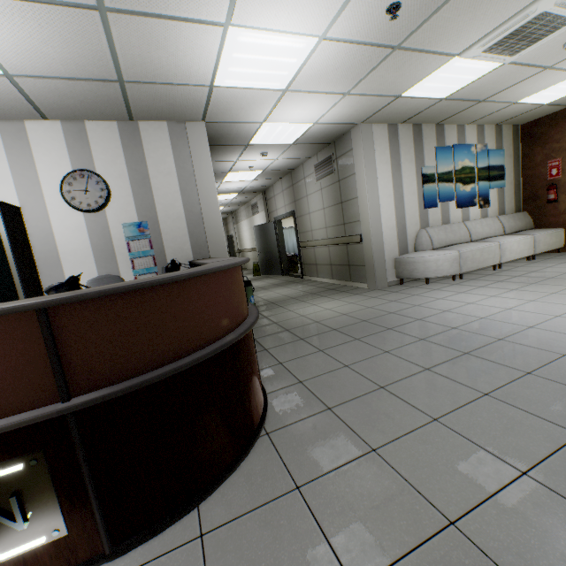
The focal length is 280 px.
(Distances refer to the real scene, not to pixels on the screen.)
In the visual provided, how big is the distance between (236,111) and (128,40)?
185cm

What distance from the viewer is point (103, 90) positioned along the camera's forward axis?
326cm

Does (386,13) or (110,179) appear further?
(110,179)

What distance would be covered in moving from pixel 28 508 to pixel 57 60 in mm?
3586

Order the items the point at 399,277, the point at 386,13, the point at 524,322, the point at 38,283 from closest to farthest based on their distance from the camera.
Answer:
the point at 386,13
the point at 524,322
the point at 38,283
the point at 399,277

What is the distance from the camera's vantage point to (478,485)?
4.47 ft

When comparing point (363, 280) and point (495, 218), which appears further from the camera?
point (495, 218)

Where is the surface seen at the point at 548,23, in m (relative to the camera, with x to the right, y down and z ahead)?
(2.98, -2.91, 3.17)

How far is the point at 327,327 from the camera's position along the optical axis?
400 centimetres

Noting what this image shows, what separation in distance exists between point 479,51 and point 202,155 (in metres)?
3.92

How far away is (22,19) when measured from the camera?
221cm

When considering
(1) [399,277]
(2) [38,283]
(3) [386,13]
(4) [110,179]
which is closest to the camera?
(3) [386,13]

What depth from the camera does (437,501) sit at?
1.31 m

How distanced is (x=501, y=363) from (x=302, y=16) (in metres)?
3.57

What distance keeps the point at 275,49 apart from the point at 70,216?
3368 mm

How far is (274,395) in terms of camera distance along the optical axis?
2.43 m

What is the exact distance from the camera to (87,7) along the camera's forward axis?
221 cm

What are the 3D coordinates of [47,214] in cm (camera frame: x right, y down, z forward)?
(-317, -92, 380)

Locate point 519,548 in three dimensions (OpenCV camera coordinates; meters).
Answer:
(0.91, 1.02, 1.09)

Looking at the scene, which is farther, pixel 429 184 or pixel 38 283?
pixel 429 184

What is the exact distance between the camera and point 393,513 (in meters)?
1.29

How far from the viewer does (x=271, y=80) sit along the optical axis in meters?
3.57

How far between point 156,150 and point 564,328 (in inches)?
216
